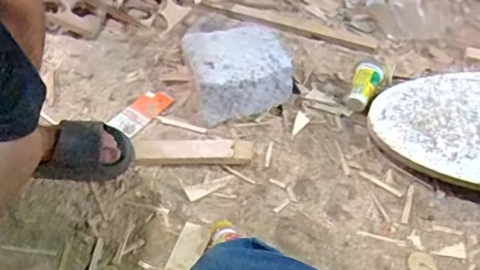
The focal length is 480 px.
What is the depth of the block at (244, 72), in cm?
96.1
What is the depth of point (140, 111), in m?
0.933
